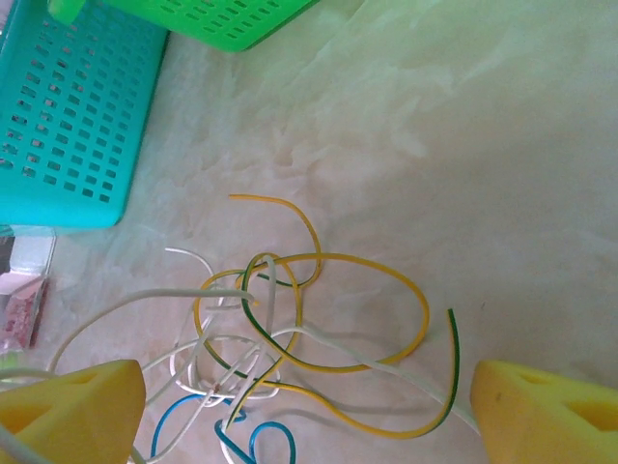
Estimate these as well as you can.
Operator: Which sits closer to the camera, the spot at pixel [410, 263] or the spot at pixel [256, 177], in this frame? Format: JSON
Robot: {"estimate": "spot at pixel [410, 263]"}
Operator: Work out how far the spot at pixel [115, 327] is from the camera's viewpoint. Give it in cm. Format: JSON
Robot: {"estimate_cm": 28}
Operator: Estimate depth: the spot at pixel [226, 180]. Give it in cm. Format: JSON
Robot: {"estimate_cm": 22}
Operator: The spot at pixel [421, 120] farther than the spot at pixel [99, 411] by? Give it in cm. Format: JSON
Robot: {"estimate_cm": 6}
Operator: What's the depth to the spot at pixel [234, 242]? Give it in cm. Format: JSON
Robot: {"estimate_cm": 20}
